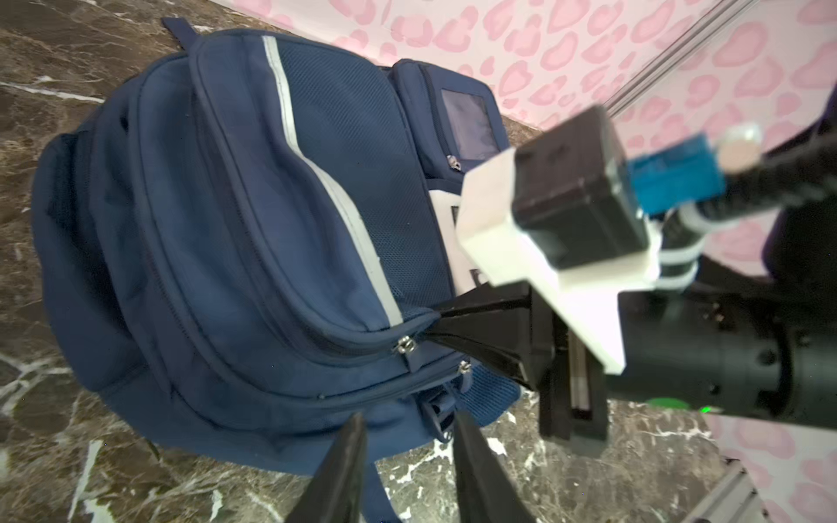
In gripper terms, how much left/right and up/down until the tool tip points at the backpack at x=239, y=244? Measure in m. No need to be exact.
0.09 m to the left, then 0.03 m up.

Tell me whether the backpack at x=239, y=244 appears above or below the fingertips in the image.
Above.

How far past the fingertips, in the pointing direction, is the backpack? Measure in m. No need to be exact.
0.07 m.

